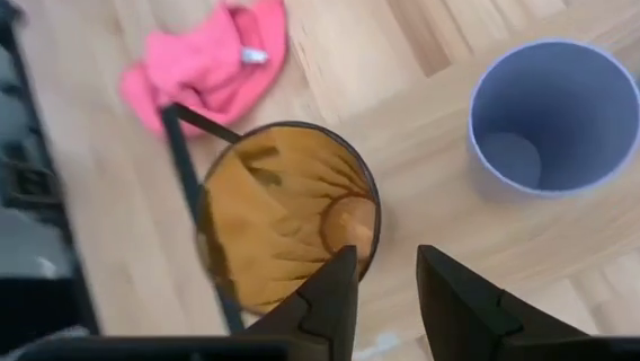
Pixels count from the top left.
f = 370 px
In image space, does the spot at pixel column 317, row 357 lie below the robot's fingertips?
Yes.

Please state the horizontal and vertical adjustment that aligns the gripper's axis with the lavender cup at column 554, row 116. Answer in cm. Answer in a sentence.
To center the lavender cup at column 554, row 116 on the tool axis, the gripper moves 11.7 centimeters right and 2.2 centimeters up.

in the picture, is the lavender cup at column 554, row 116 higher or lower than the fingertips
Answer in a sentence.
In the picture, the lavender cup at column 554, row 116 appears higher than the fingertips.

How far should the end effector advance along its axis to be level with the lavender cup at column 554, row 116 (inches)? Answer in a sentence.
To be level with the lavender cup at column 554, row 116, the gripper must still advance 5.7 inches.

